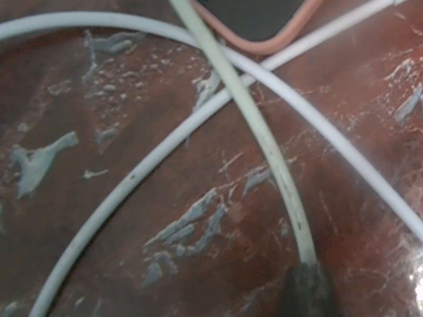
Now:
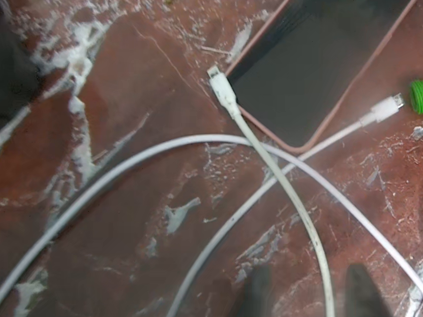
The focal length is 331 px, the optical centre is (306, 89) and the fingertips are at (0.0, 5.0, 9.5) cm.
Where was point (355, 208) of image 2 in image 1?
[368, 163]
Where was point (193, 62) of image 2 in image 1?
out of view
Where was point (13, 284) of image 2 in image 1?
out of view
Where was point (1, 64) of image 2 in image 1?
out of view
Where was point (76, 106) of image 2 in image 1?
out of view
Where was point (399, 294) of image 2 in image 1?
out of view
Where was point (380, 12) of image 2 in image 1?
out of view
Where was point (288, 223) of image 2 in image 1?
[242, 186]
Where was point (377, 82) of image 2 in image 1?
out of view
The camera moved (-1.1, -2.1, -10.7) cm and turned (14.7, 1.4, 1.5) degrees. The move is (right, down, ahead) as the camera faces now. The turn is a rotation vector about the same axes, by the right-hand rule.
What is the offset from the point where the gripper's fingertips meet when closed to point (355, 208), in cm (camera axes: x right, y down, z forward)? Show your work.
In image 1: (368, 163)
Lens distortion: small, but non-square pixels can throw off triangulation
Depth by eye ≈ 19.5 cm
Right of the camera ≈ 2.9 cm
Down from the camera ≈ 6.5 cm
Offset = (right, down, depth) − fingertips = (2.9, 6.5, 19.5) − (0.0, 5.0, 9.5) = (2.9, 1.5, 10.0) cm
Between the fingers? no
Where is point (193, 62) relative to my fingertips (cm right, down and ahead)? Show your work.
In image 1: out of view, so can't triangulate
Depth by eye ≈ 23.6 cm
Right of the camera = (x − centre x) × depth ÷ focal length = (193 − 306) × 23.6 ÷ 331 = -8.1 cm
Down from the camera = (y − centre y) × depth ÷ focal length = (62 − 89) × 23.6 ÷ 331 = -1.9 cm
Offset = (right, down, depth) − fingertips = (-8.1, -1.9, 23.6) − (0.0, 5.0, 9.5) = (-8.1, -6.9, 14.1) cm
Between the fingers? no
